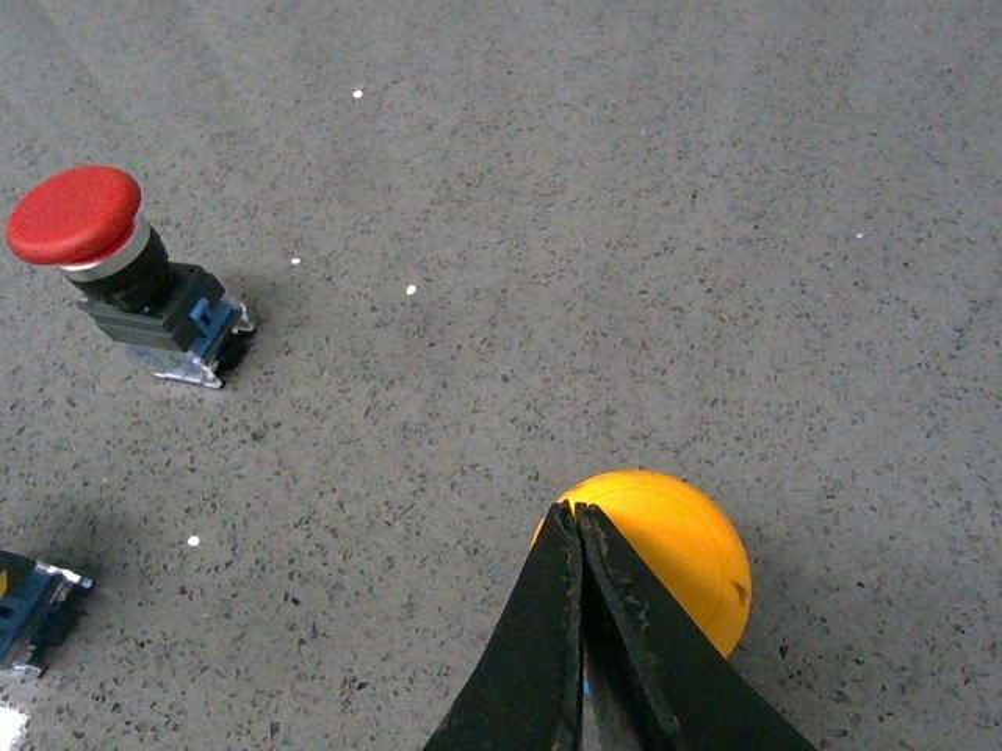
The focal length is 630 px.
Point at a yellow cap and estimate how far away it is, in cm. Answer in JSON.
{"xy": [677, 546], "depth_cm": 10.5}
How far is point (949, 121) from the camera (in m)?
0.271
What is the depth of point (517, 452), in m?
0.211
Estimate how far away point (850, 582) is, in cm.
17.6
